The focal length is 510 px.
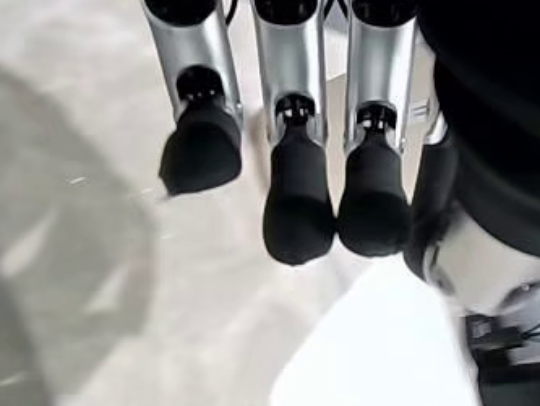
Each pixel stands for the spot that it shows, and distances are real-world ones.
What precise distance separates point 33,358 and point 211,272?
7.2 centimetres

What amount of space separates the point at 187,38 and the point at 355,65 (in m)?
0.04

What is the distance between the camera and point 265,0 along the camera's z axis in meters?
0.12

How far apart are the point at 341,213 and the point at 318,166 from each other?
0.064 feet

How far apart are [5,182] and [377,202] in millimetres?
140

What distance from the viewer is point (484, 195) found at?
81mm

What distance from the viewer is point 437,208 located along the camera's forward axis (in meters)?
0.11

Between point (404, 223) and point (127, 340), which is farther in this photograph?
point (127, 340)

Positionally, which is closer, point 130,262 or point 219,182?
point 219,182

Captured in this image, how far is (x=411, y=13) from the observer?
0.12m

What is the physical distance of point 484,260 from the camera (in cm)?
9.9

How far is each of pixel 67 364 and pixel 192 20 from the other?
141 mm

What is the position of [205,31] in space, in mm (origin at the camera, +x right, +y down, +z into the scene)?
(-15, -42, 127)

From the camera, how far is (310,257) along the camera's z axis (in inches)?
4.65

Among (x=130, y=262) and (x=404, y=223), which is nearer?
(x=404, y=223)

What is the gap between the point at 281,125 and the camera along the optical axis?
0.14 m

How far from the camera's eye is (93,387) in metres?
0.20

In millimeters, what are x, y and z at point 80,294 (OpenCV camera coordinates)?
(-66, 32, 192)

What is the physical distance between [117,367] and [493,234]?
150 mm

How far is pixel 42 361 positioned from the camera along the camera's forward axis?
8.12 inches

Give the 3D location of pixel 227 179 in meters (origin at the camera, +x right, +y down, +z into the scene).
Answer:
(-0.010, -0.006, 0.122)
